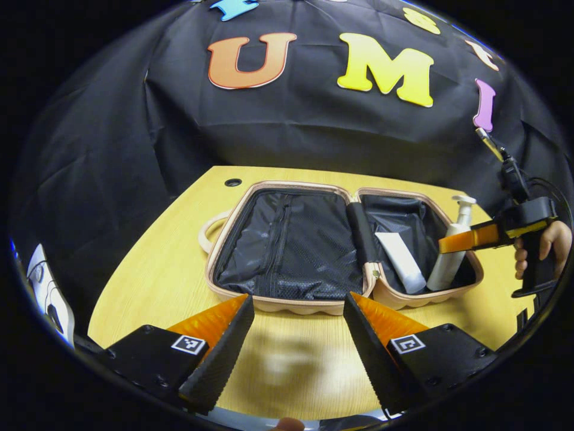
<question>nearer the camera? the spot at pixel column 424, row 284 or the white tube at column 400, row 262</question>
<answer>The spot at pixel column 424, row 284</answer>
<question>Which is closest to the camera between the table at column 172, row 270 and the spot at pixel column 379, row 164?</question>
<answer>The table at column 172, row 270</answer>
<question>Tell me how far into the scene the spot at pixel column 272, row 235 sits, measured from the camera. [cm]</question>
<answer>About 30 centimetres</answer>
<question>Checking: how far is the spot at pixel column 443, row 126 from my camera right now (cm)?</question>
<answer>About 43 centimetres</answer>
<question>Roughly how far is the spot at pixel column 443, row 126 from the spot at pixel column 272, row 235 in the actual scene (cm)?</question>
<answer>About 71 centimetres</answer>
<question>For this image, determine the depth of the spot at pixel column 307, row 137. [cm]</question>
<answer>About 56 centimetres</answer>
<question>Give me the direct distance from the white tube at column 400, row 262 to the table at column 172, row 270. [cm]</question>
<answer>About 38 centimetres</answer>
